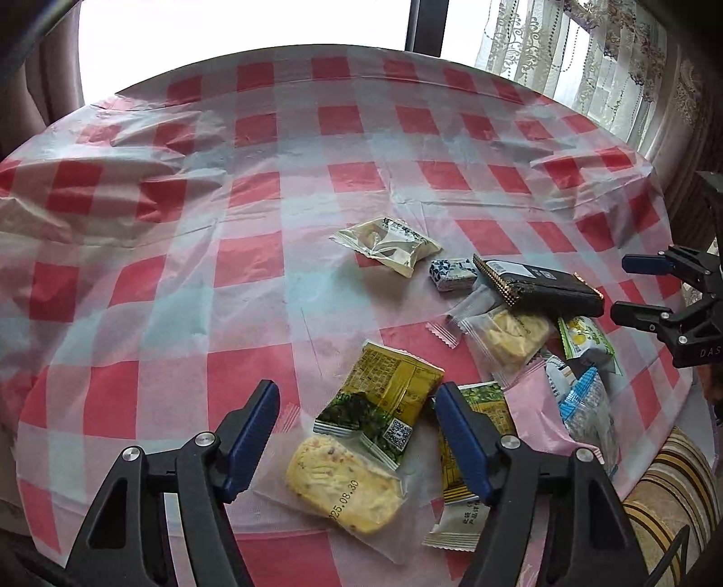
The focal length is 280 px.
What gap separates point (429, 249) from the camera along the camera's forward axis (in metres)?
0.219

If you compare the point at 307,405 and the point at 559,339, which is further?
the point at 559,339

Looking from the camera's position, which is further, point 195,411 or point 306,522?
point 195,411

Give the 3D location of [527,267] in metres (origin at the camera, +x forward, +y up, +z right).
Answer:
(0.206, 0.039, 0.147)

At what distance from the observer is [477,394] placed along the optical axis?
0.463ft

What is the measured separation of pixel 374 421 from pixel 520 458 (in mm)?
75

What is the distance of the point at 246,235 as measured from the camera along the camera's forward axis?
0.224 meters

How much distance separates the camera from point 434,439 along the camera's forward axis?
133 mm

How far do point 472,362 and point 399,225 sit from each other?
0.122m

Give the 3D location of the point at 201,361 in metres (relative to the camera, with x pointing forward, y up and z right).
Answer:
(0.155, -0.031, -0.098)

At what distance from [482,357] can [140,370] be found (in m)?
0.225

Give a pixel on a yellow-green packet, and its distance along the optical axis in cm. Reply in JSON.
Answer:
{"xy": [388, 384], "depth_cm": 13.4}

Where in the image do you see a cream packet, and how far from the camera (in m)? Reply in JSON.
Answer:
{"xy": [388, 244], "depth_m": 0.201}

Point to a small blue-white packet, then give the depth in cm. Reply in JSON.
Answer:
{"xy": [452, 274], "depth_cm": 19.4}

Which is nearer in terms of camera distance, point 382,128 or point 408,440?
point 408,440

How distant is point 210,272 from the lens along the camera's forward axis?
0.197m

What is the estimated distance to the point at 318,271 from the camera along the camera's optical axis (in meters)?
0.204

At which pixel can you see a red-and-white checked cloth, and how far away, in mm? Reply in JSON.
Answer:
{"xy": [225, 225], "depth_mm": 231}

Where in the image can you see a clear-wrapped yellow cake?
(343, 483)

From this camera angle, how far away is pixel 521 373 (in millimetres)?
147

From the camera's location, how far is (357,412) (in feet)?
0.424

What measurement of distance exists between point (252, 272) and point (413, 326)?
0.124 metres
